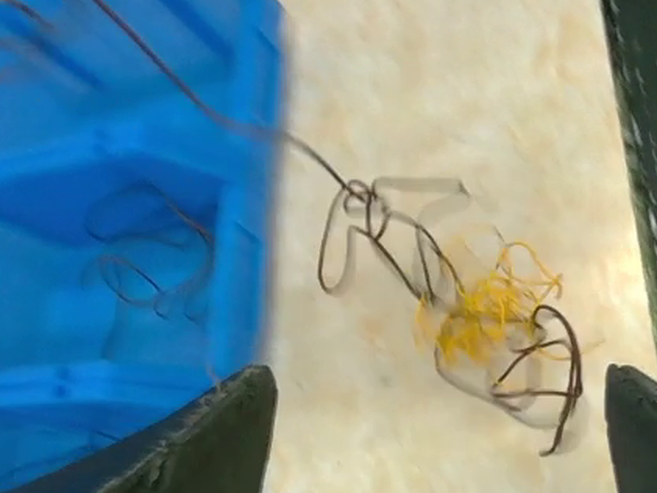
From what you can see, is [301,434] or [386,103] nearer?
[301,434]

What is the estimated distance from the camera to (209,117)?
1.905ft

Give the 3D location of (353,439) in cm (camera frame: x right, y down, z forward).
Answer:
(1.6, 12.2, 42.4)

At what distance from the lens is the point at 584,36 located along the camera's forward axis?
44.0 cm

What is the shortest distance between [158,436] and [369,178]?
1.285 feet

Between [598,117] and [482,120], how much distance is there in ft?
0.255

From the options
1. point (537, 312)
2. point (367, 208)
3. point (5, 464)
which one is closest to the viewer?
point (537, 312)

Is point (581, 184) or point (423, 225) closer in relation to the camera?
point (581, 184)

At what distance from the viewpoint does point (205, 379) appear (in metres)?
0.416

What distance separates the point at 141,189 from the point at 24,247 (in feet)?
0.496

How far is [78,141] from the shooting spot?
1.533 ft

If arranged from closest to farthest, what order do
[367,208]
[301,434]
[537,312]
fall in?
[537,312] → [301,434] → [367,208]

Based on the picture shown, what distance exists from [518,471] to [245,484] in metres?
0.275

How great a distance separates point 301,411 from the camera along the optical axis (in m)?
0.449

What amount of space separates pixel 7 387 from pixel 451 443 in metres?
0.263

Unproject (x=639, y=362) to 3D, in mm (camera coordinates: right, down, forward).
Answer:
(174, 65, 354)

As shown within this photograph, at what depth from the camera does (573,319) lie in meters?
0.380

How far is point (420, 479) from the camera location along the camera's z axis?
39.3cm

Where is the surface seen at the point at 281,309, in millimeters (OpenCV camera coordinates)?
(-31, 45, 484)

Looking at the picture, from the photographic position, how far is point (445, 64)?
0.488 m

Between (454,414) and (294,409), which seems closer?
(454,414)

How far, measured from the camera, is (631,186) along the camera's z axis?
38.9cm

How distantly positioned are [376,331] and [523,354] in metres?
0.100
